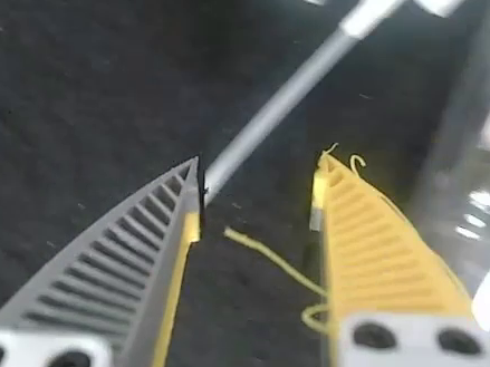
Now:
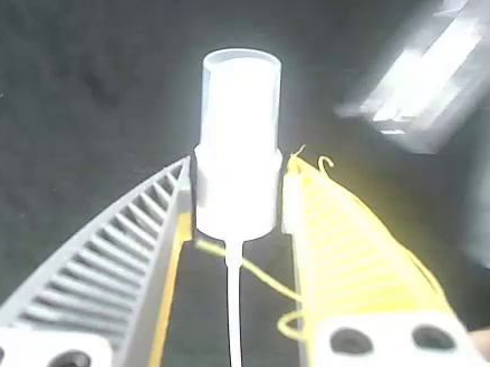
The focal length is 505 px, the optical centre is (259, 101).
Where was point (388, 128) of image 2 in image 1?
hidden
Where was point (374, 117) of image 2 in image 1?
hidden
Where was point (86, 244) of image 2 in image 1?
on the gripper
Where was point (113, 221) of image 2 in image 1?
on the gripper
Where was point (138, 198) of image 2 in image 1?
on the gripper
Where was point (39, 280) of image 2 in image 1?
on the gripper
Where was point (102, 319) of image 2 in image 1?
on the gripper
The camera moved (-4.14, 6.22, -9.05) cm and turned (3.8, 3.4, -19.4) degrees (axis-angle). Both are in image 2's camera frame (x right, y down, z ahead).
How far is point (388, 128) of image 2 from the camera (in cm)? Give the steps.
Match in image 1: hidden, so can't triangulate
Estimated depth ≈ 24.7 cm
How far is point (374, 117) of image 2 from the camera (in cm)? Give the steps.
Match in image 1: hidden, so can't triangulate
Estimated depth ≈ 24.7 cm
